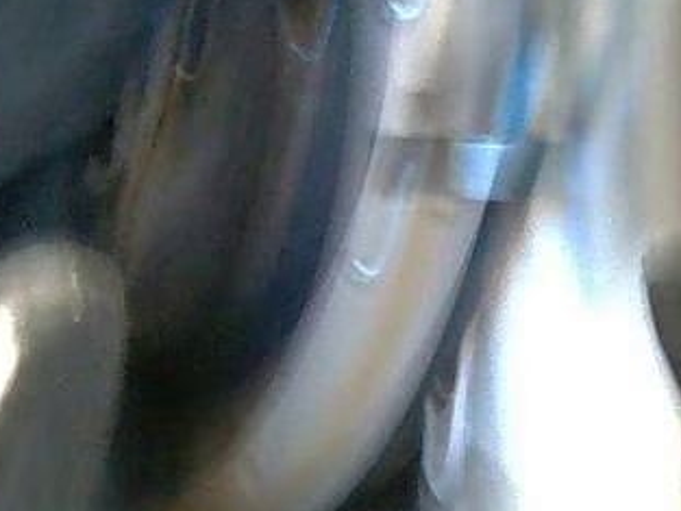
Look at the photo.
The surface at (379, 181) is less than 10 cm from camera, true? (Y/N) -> N.
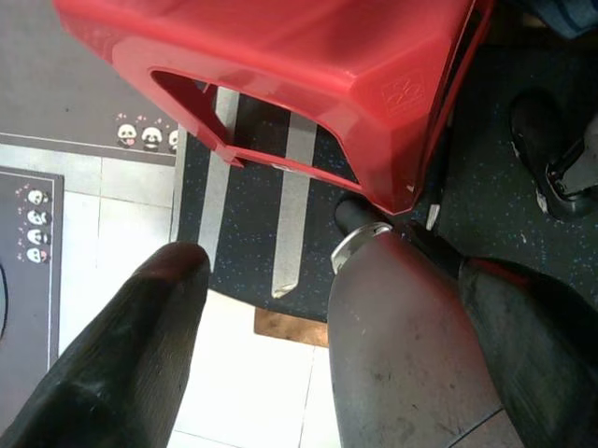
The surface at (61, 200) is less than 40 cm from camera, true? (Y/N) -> N.
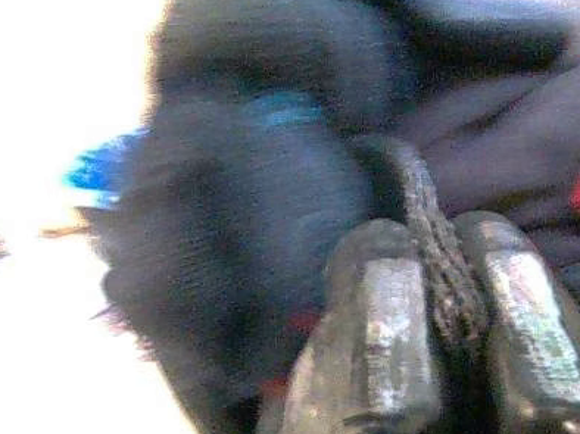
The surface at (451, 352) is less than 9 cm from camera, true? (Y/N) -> Y.
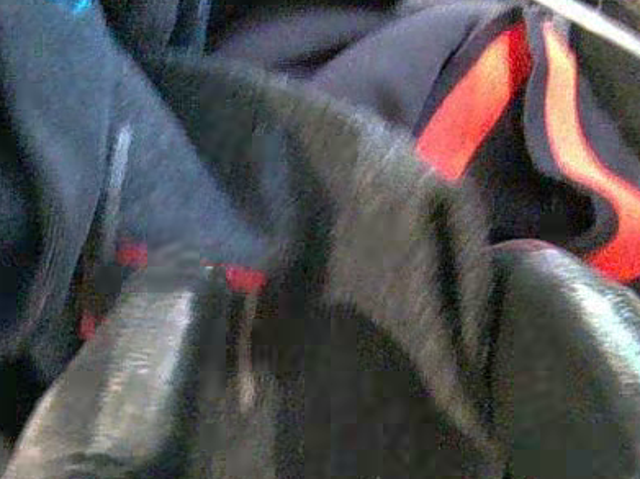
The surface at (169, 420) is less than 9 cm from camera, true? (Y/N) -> Y.
